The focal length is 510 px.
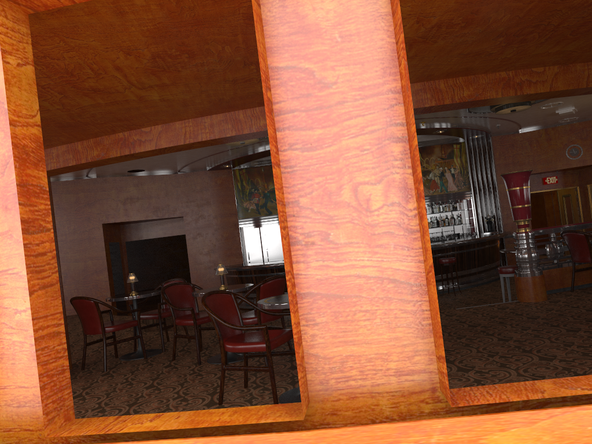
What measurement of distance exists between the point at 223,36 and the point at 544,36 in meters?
2.11

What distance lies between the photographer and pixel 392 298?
164 cm

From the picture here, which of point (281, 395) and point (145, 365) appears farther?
point (145, 365)

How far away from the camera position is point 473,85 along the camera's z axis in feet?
13.3

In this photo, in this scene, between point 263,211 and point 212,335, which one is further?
point 263,211

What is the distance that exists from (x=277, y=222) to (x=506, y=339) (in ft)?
30.6

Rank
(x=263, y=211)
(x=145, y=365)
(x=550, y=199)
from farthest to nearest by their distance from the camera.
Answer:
1. (x=550, y=199)
2. (x=263, y=211)
3. (x=145, y=365)

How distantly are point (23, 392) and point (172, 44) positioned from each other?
183 cm

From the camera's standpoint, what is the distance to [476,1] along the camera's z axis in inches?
105

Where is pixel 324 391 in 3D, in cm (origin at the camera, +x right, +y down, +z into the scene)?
(9, 52, 166)

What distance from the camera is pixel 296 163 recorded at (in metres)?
1.67

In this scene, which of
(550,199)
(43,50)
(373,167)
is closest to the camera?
(373,167)

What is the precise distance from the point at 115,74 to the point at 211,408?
2.35m

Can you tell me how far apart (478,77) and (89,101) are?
9.63 ft

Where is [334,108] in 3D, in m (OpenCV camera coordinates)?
(0.12, -0.39, 1.66)

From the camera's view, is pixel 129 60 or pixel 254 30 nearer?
pixel 254 30

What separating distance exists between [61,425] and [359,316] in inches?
41.8

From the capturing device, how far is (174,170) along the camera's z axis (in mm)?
12883

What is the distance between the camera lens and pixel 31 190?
5.64 ft

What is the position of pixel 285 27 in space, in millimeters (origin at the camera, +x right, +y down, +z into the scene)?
(-33, -660, 1678)

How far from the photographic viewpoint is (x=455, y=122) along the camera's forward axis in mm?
11107

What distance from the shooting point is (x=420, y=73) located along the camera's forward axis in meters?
3.81

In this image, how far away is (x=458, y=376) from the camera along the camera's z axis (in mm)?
3727
